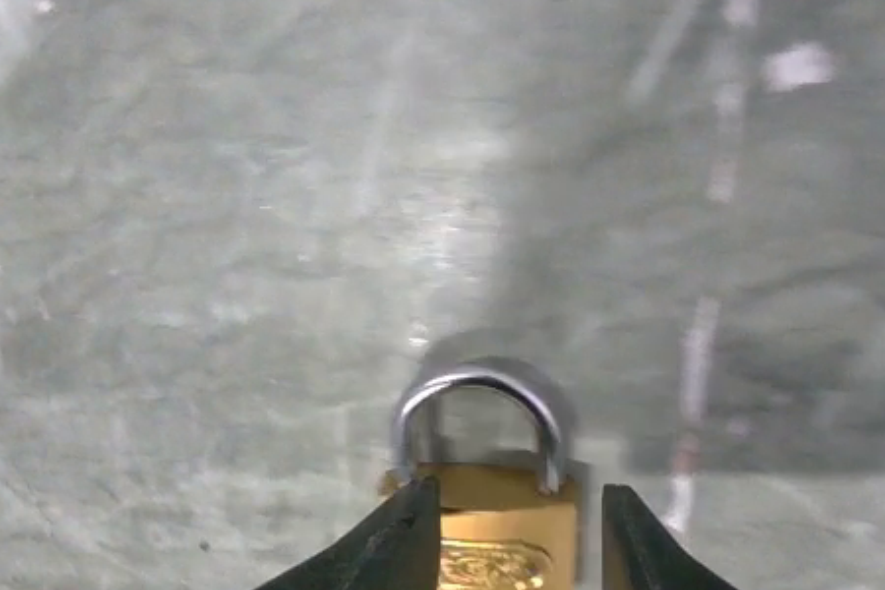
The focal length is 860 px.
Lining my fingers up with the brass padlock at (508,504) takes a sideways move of 2 millimetres left.
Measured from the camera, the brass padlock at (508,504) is 155 millimetres away.
